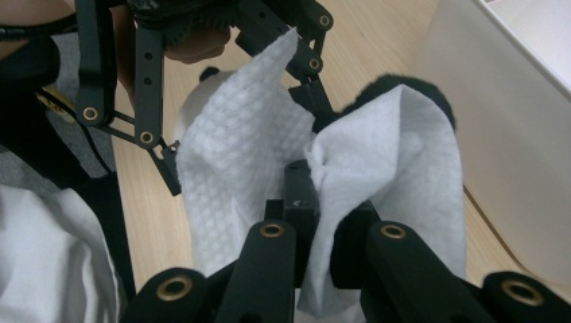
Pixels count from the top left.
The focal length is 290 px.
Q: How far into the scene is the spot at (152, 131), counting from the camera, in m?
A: Approximately 0.123 meters.
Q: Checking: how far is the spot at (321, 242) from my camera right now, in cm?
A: I'd say 7.6 centimeters.
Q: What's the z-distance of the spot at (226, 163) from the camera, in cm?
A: Roughly 9.0 centimeters from the viewpoint.
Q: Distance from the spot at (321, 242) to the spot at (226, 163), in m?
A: I get 0.037 meters.
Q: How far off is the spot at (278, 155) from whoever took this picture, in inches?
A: Depth: 4.2 inches.
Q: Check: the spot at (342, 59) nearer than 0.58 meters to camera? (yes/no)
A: yes
